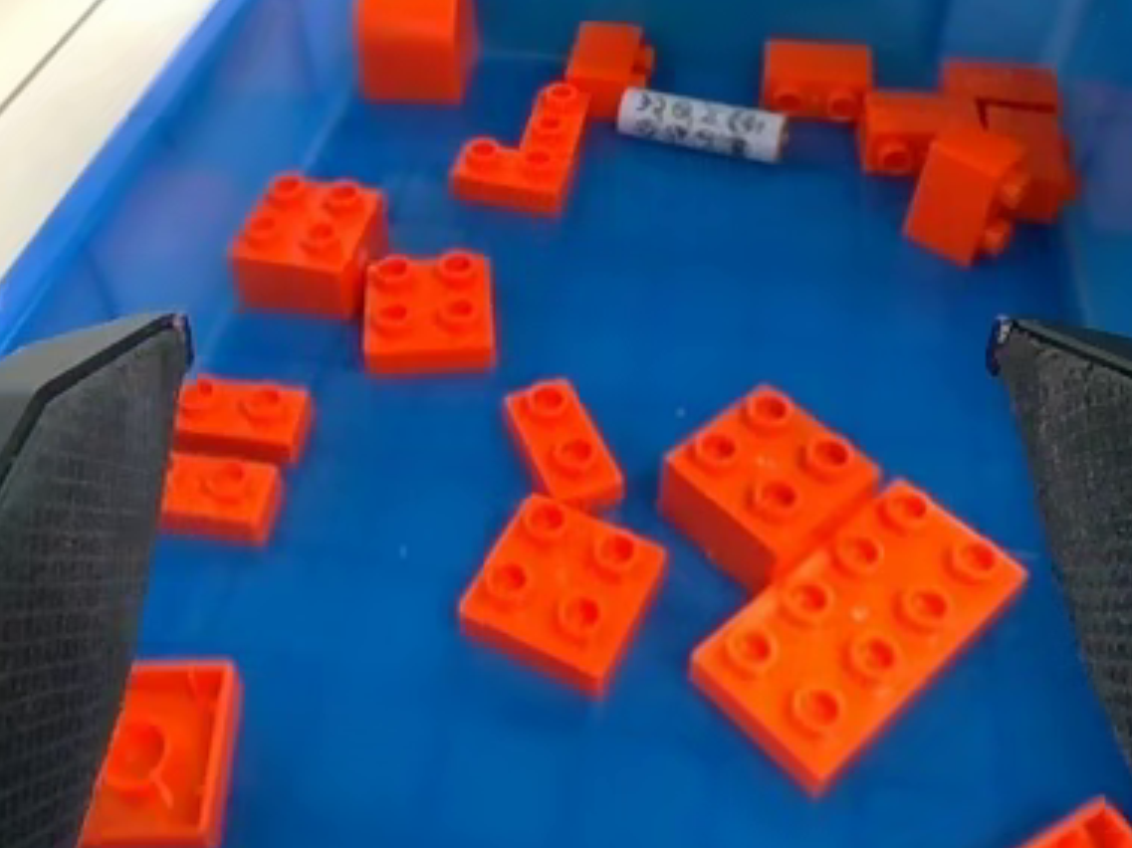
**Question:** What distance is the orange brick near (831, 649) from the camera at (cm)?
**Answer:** roughly 20.7 cm

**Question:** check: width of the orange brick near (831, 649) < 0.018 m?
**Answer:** no

